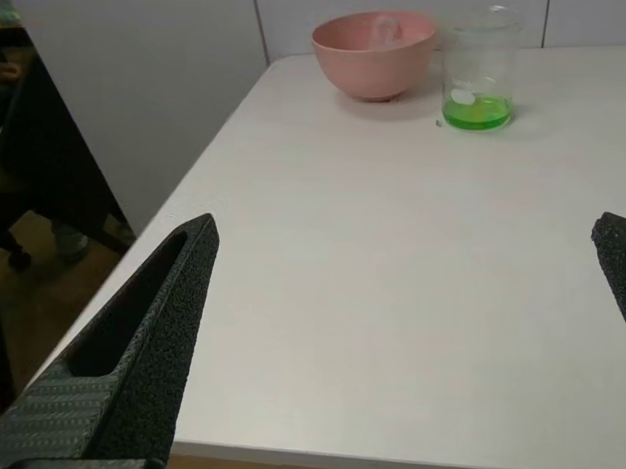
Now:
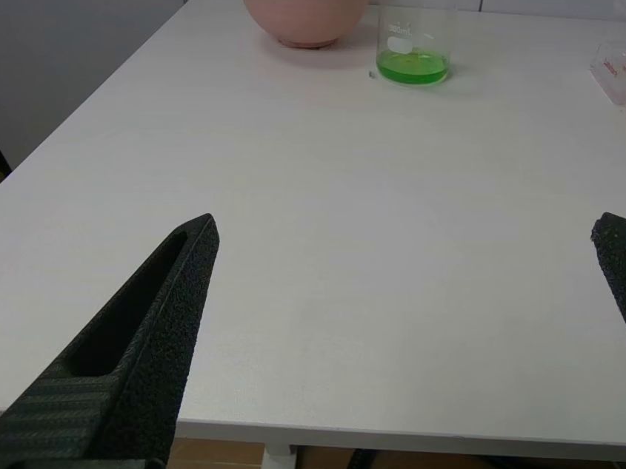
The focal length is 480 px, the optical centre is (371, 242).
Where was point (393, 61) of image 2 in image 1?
[457, 109]
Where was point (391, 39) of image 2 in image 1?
[454, 91]
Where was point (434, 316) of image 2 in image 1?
[499, 356]
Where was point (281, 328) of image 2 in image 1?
[363, 366]
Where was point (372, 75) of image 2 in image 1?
[438, 123]
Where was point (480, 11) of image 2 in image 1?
[543, 47]
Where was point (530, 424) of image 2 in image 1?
[591, 460]
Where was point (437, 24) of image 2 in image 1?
[498, 73]
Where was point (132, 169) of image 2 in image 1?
[232, 224]
